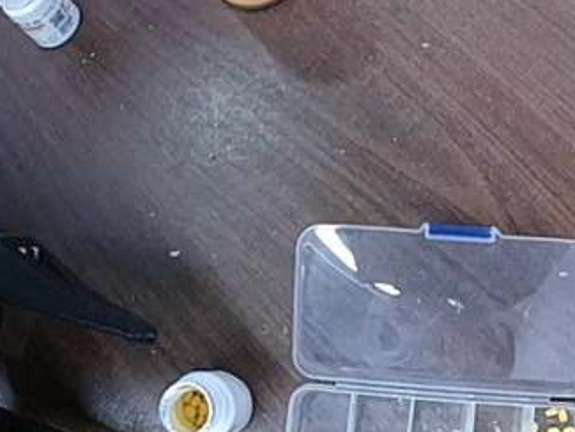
point (195, 360) distance from viewpoint: 27.2 cm.
lens-to-point (32, 330) distance: 29.2 cm.
direct distance point (32, 330)–point (252, 287): 12.1 cm.
depth at point (252, 287): 27.6 cm.
range to point (549, 360): 24.0 cm.
